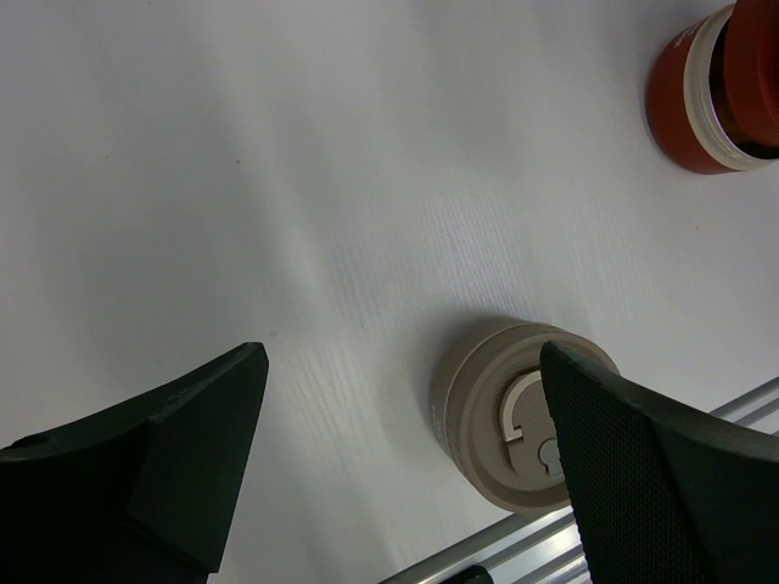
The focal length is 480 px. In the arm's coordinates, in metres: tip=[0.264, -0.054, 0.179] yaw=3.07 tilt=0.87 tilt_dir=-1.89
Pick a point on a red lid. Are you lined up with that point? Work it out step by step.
Red lid: pixel (752, 29)
Spot straight below the gripper: (333, 313)
Gap right in the picture ~ 0.242 m
Gap up in the picture ~ 0.171 m
Picture right, in the arm's axes = (cos(yaw), sin(yaw)) = (cos(3.07), sin(3.07)) = (-0.997, 0.072)
Picture up, in the arm's axes = (-sin(yaw), cos(yaw)) = (-0.072, -0.997)
Move = gap right * picture right + gap up * picture up = 0.242 * (-0.997, 0.072) + 0.171 * (-0.072, -0.997) = (-0.254, -0.153) m
New position = tip + move = (0.264, -0.054) + (-0.254, -0.153) = (0.010, -0.207) m
Length of the move = sqrt((-0.254)**2 + (-0.153)**2) = 0.297 m
Lined up (within 0.02 m)? 0.297 >= 0.02, so no
